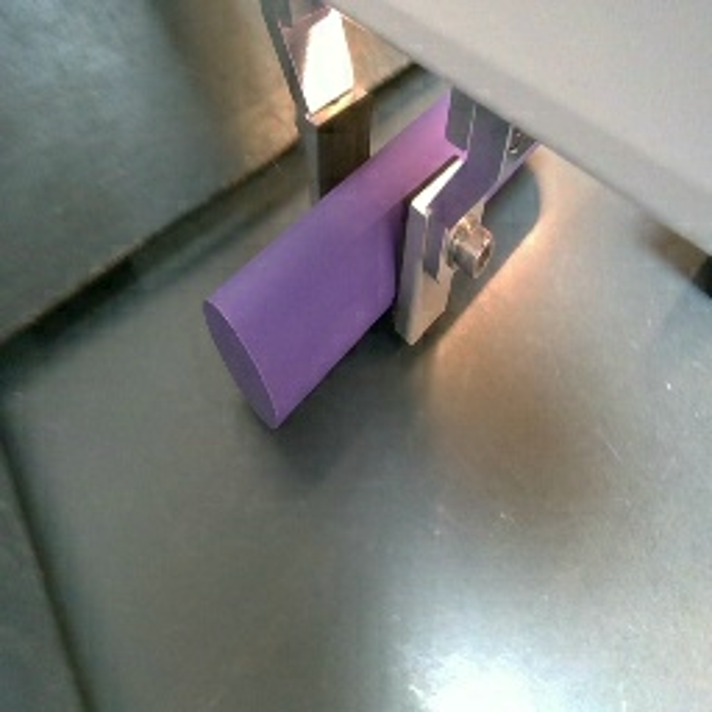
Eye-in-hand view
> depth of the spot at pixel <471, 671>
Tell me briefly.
In camera coordinates, the spot at pixel <471, 671> has a depth of 10.3 centimeters.
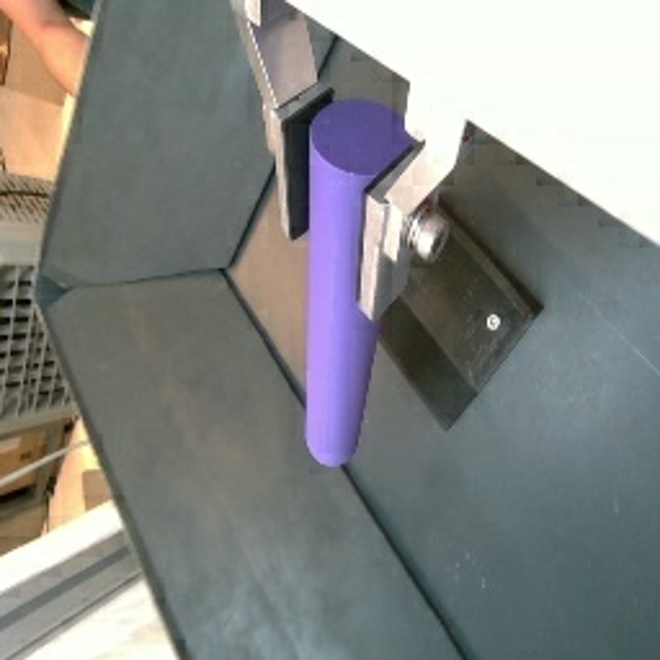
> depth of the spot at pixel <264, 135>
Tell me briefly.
In camera coordinates, the spot at pixel <264, 135> has a depth of 45.1 centimeters.
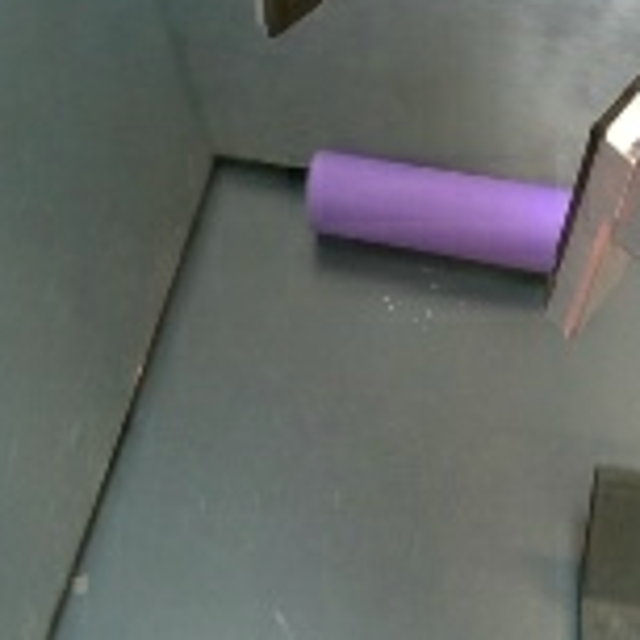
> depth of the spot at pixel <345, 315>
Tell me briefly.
In camera coordinates, the spot at pixel <345, 315> has a depth of 32.8 centimeters.
